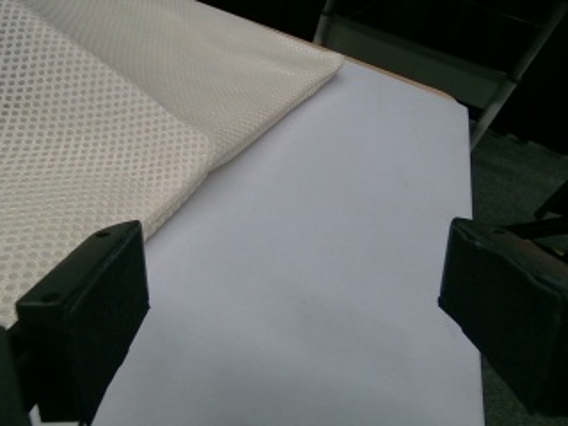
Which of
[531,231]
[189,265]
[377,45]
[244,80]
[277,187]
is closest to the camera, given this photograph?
[189,265]

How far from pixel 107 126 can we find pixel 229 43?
0.19 m

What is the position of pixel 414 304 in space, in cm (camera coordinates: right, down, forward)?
(6.5, 4.6, 19.6)

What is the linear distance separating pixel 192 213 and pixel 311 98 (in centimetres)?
18.2

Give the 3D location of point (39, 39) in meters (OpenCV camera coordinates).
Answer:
(-0.138, -0.098, 0.209)

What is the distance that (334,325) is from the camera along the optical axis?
174 mm

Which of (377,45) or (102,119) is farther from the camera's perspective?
(377,45)

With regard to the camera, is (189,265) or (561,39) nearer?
(189,265)

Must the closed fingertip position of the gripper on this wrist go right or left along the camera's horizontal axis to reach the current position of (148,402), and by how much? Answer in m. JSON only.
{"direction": "left", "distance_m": 0.049}

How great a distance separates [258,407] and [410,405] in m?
0.06

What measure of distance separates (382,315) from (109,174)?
152mm

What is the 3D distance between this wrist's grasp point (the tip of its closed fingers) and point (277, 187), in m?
0.12

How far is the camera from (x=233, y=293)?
6.69 inches

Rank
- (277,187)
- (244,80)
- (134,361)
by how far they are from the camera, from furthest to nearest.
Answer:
(244,80) → (277,187) → (134,361)

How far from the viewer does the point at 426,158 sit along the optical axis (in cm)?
31.0

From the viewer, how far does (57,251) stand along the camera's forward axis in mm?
154

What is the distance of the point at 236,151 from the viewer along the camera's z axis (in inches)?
9.44

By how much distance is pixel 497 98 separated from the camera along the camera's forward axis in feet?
5.27

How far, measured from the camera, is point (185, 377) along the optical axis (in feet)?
0.46

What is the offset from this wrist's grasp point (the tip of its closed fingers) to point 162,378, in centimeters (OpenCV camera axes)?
(-4.6, 5.3, 2.4)

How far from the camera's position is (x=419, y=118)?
365mm

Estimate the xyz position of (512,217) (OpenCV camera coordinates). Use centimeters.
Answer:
(89.8, 1.7, 157.0)

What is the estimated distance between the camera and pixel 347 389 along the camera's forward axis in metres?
0.15

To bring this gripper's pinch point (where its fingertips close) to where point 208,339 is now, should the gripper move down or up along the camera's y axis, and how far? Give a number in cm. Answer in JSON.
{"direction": "down", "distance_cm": 4.4}

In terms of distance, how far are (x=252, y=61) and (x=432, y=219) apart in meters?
0.21

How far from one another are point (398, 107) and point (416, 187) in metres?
0.12

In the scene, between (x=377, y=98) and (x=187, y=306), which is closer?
(x=187, y=306)
